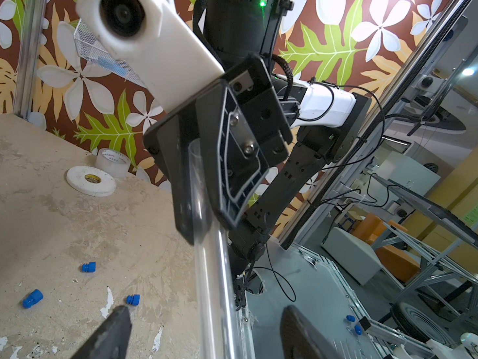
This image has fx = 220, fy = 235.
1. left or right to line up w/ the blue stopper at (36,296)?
Left.
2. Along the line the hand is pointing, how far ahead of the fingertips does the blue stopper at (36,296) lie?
~0.152 m.
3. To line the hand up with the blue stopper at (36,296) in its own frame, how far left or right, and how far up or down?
Left: 0.238 m and down: 0.172 m.
